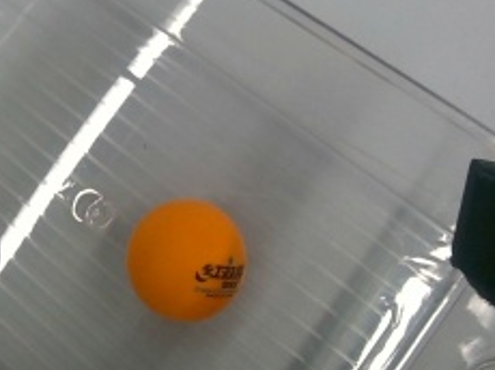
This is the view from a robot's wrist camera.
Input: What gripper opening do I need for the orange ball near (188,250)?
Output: 0.041 meters
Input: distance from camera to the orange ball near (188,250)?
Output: 0.152 meters
